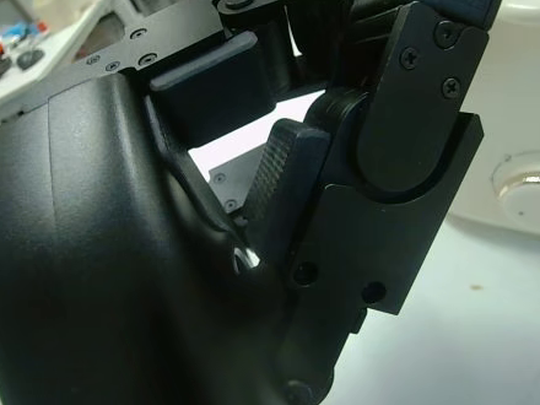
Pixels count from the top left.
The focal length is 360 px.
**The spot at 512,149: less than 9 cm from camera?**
nope

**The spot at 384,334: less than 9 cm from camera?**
nope

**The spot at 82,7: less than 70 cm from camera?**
nope

